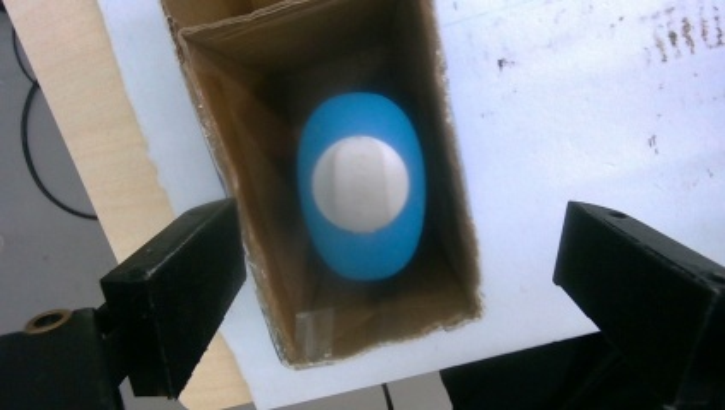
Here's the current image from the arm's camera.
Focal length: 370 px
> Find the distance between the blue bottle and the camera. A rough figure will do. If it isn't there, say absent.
Seen from the camera, the blue bottle lies at a depth of 12 cm.
